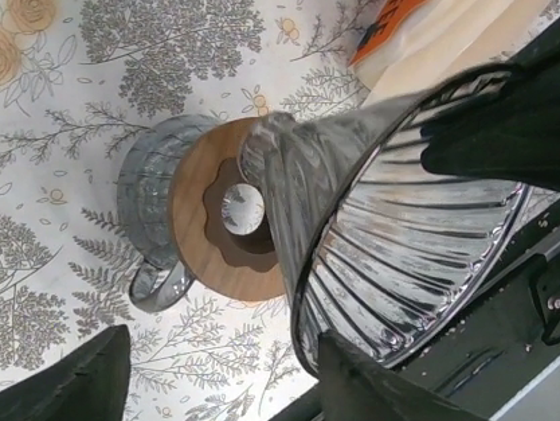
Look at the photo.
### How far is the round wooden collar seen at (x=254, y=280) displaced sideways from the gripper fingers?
About 16 millimeters right, I think.

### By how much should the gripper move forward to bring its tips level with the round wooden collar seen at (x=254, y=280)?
Around 103 millimeters to go.

